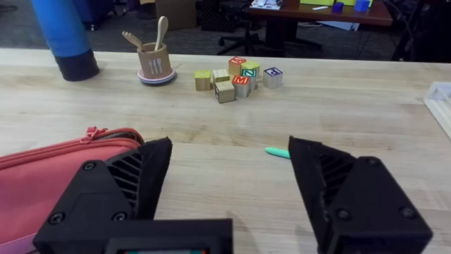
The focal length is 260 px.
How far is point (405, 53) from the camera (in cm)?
235.9
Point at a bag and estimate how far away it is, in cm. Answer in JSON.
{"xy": [38, 170], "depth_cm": 26.0}
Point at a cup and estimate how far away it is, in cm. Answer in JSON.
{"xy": [153, 59], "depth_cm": 50.7}
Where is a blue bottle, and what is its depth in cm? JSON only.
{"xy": [57, 15], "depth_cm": 47.5}
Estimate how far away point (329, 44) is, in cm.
296.7
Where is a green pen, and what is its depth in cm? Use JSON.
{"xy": [280, 152], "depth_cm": 38.3}
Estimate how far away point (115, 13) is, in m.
3.708
